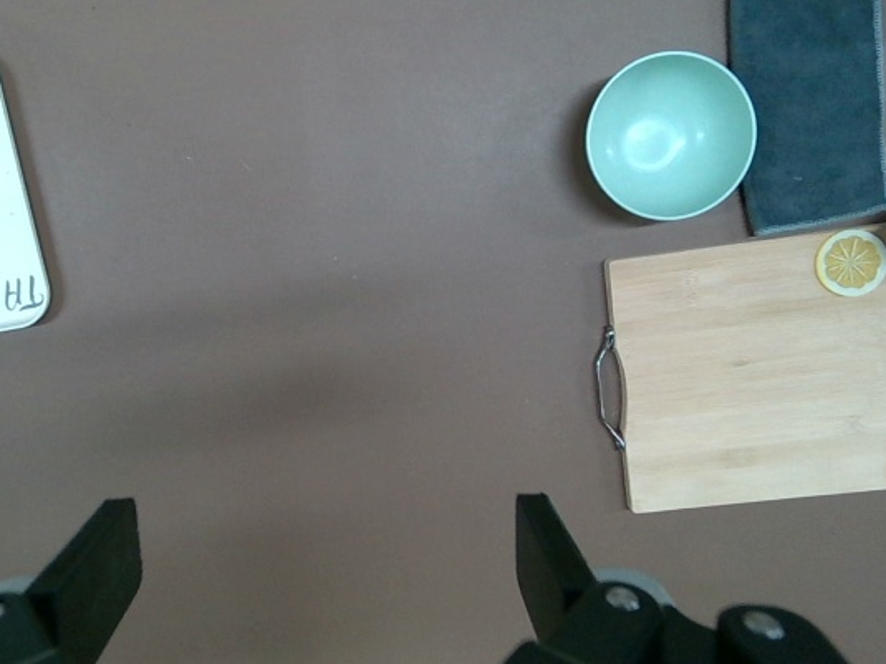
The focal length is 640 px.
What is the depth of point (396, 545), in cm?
61.5
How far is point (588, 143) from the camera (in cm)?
52.2
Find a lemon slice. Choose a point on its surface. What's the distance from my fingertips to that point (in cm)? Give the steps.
Where the fingertips would meet: at (329, 505), depth ~ 16.4 cm
Lemon slice: at (852, 257), depth ~ 54.9 cm
Forward = object depth - fingertip depth = 54.9 - 16.4 = 38.5 cm
Right of the fingertips ~ 42.7 cm
Down from the fingertips ~ -7.3 cm
Straight-line distance = sqrt(forward**2 + right**2 + down**2) = sqrt(38.5**2 + 42.7**2 + (-7.3)**2) = 58.0 cm
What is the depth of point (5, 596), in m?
0.109
